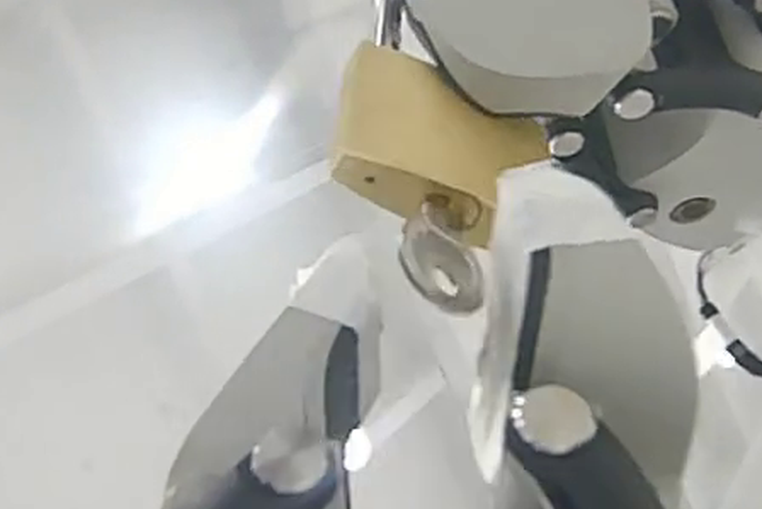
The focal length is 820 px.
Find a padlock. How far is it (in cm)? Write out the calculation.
Position in the image: (429, 148)
Edges: (391, 212), (456, 92)
Size in the image = √((456 - 391)² + (212 - 92)²) = 136 px
Actual size ≈ 2.7 cm
Depth = focal length · actual size / size in the image = 820 · 2.7 / 136 = 16.3 cm
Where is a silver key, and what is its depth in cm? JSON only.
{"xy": [444, 271], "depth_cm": 14.8}
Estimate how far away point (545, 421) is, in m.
0.10
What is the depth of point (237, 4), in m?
3.75
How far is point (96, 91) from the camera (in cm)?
323.3
